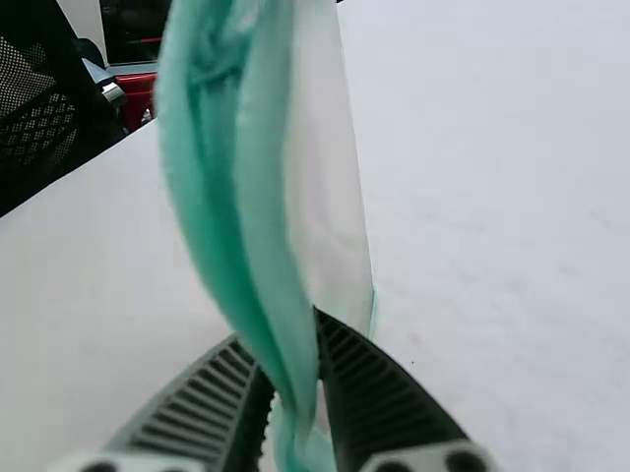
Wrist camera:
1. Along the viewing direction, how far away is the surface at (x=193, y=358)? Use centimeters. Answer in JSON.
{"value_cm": 26.4}
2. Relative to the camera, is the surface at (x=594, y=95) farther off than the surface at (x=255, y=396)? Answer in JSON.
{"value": true}
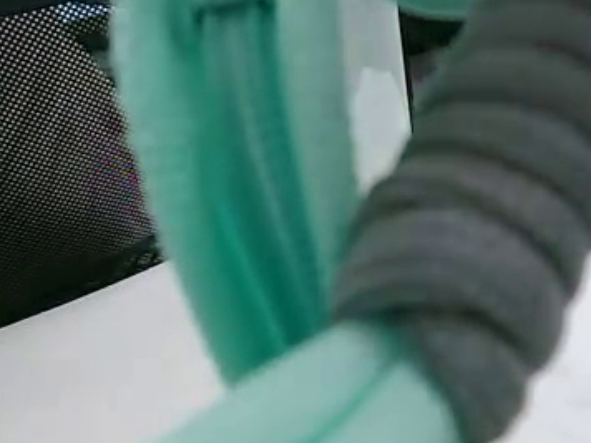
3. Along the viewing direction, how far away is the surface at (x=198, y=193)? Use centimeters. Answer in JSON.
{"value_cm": 14.7}
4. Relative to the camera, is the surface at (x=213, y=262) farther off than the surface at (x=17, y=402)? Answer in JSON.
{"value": false}
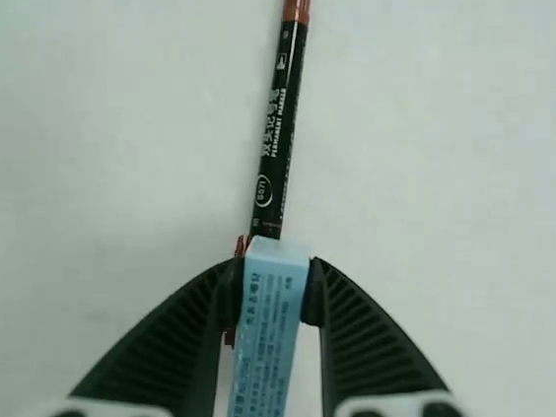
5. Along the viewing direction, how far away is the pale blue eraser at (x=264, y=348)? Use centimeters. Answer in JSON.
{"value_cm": 12.9}
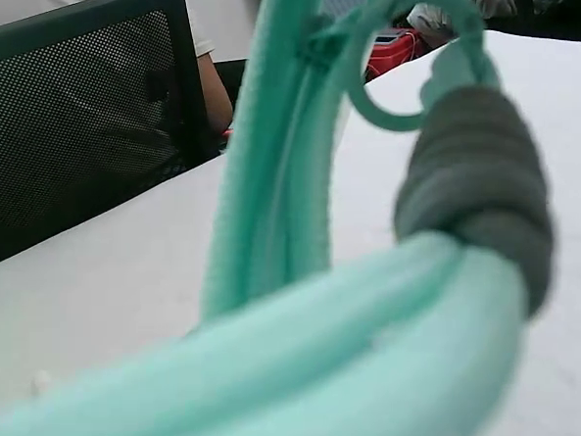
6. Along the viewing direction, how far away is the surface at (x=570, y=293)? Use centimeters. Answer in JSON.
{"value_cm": 24.6}
